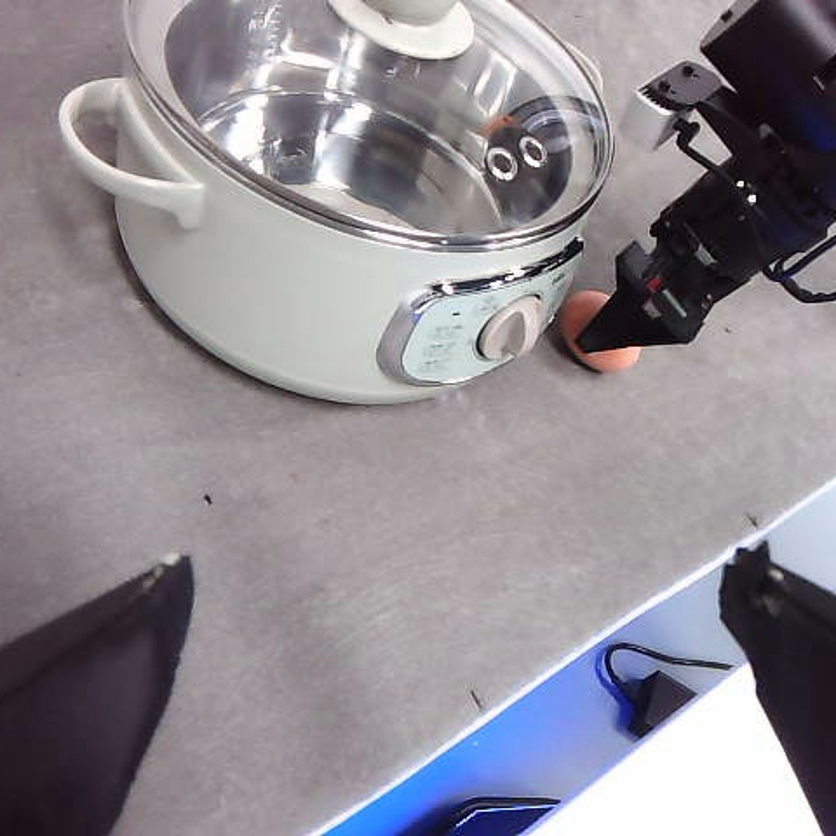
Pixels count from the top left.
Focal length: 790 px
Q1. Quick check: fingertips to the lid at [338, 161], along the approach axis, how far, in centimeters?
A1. 38.5 centimeters more.

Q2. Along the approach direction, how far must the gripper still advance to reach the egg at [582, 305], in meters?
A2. The egg at [582, 305]: 0.386 meters.

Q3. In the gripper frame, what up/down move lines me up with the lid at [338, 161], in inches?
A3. Go 2.0 inches up.

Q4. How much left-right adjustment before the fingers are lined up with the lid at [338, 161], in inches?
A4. About 2.9 inches to the left, I think.

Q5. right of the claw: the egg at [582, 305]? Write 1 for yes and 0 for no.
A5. 1

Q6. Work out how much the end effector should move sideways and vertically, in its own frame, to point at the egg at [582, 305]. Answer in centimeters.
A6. Move the gripper 7.7 centimeters to the right and 3.8 centimeters down.

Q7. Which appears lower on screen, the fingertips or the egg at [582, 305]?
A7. The fingertips are lower in the shot.

